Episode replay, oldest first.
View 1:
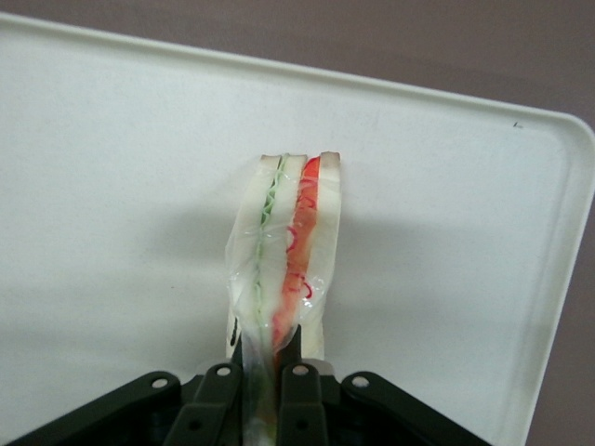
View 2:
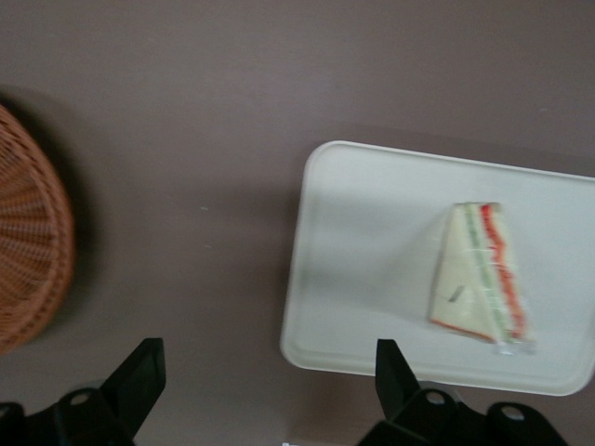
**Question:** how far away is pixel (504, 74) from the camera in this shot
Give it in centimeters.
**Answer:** 35.9

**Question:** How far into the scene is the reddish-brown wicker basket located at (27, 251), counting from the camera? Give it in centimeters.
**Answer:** 38.3

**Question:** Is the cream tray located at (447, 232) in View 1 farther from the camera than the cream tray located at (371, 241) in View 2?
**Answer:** No.

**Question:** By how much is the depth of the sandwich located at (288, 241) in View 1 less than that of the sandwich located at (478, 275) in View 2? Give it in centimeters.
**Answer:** 18.4

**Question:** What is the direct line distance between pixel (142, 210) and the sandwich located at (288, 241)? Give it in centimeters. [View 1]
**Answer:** 10.4

